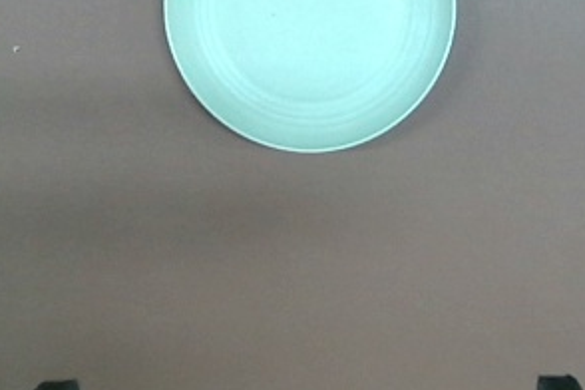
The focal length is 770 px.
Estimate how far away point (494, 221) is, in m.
0.647
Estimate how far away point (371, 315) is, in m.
0.658
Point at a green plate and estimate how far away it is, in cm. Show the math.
Location: (311, 6)
Edge pixels: (164, 5), (456, 5)
Size in pixels = 456 - 164 = 292 px
Real size ~ 22.9 cm
Depth = focal length * real size / size in pixels = 770 * 22.9 / 292 = 60.4 cm
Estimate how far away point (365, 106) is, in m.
0.619
